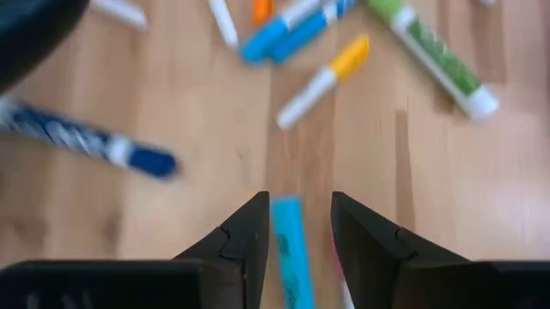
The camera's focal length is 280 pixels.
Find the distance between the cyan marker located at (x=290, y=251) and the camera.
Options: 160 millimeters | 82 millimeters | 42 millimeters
160 millimeters

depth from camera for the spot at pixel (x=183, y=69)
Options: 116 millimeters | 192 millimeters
192 millimeters

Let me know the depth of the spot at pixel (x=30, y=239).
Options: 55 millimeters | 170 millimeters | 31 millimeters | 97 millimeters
170 millimeters

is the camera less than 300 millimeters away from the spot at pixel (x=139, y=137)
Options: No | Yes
Yes

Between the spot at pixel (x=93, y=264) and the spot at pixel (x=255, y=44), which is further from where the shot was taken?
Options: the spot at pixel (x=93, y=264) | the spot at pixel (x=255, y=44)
the spot at pixel (x=255, y=44)

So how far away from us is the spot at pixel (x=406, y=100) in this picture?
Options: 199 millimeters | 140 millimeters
199 millimeters

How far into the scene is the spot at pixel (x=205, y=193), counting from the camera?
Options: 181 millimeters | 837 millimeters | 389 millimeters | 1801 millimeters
181 millimeters

